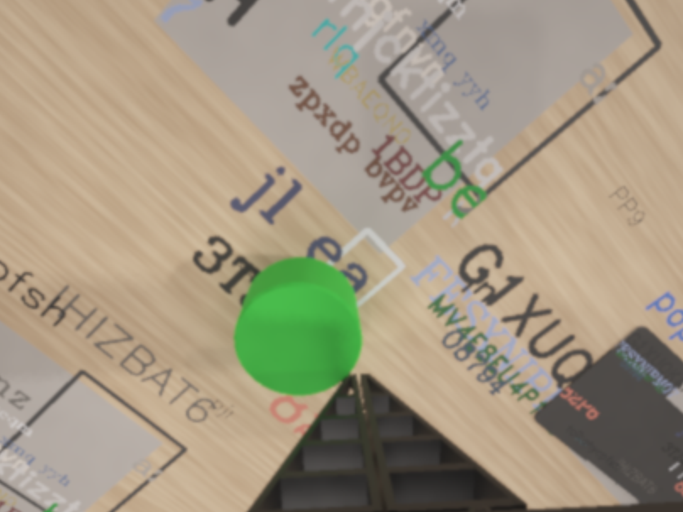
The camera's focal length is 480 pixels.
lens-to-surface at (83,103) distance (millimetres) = 144
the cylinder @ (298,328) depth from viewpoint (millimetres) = 145
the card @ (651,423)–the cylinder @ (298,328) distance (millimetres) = 150
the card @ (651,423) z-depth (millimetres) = 191
